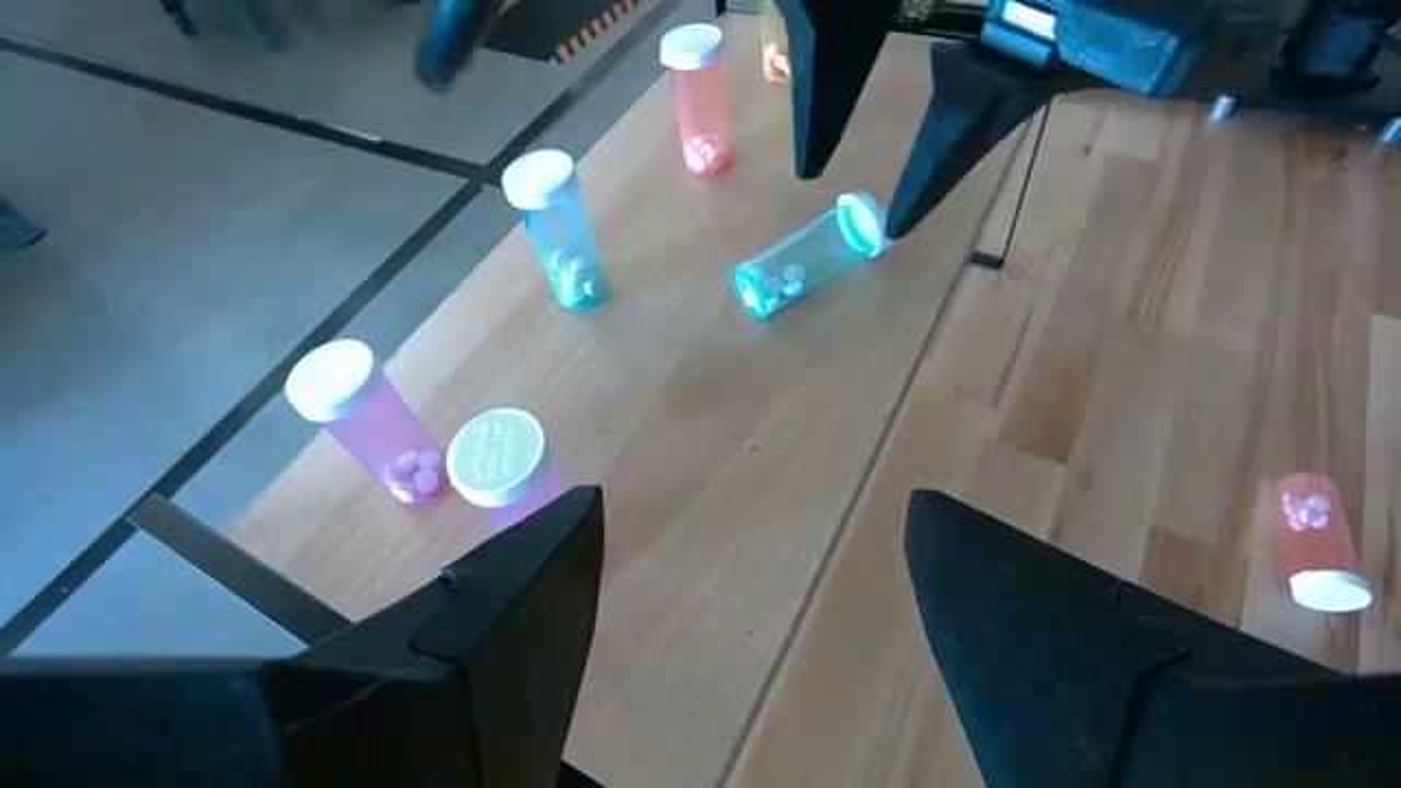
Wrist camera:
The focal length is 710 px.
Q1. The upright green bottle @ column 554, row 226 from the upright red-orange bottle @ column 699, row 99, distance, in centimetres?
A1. Roughly 9.9 centimetres in a straight line.

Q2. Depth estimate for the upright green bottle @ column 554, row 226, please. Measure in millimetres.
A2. I'd say 263 millimetres.

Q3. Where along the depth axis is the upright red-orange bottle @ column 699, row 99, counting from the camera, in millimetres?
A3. Approximately 311 millimetres.

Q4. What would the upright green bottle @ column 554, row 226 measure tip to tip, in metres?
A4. Estimated 0.065 metres.

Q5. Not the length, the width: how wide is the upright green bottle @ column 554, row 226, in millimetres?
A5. Roughly 23 millimetres.

